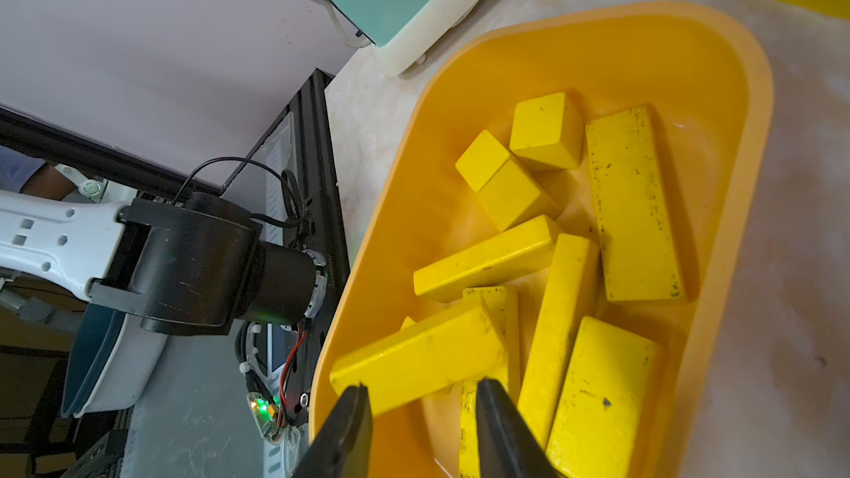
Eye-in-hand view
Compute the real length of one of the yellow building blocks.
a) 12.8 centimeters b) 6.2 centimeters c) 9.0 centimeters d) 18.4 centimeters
c

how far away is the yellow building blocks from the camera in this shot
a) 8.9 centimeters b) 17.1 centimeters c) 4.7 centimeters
b

